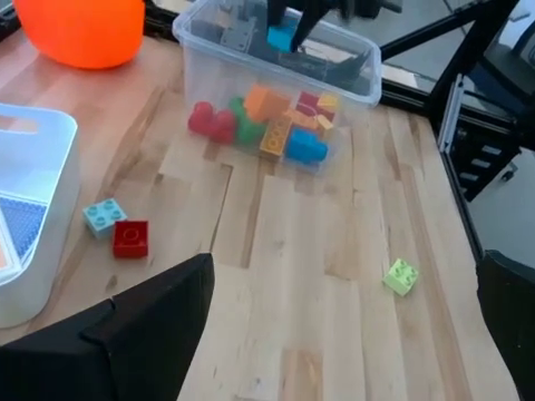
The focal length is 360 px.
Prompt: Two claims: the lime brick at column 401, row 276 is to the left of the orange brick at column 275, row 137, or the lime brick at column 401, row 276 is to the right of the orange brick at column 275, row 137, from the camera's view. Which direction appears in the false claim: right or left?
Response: left

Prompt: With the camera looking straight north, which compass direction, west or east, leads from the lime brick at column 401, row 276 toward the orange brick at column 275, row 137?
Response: west

